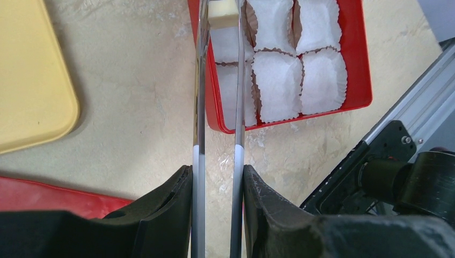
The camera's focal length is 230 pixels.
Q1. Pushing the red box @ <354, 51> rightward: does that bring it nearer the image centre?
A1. No.

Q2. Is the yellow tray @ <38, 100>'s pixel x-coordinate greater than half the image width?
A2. No.

